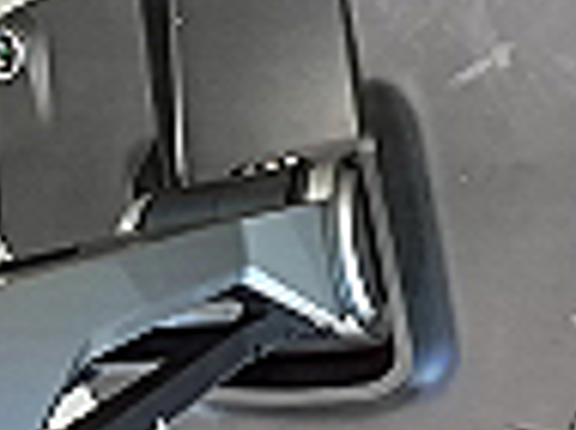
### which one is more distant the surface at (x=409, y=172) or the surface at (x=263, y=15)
The surface at (x=263, y=15).

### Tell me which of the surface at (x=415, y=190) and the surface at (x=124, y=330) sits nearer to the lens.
The surface at (x=124, y=330).

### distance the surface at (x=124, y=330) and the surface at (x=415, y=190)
10 inches.

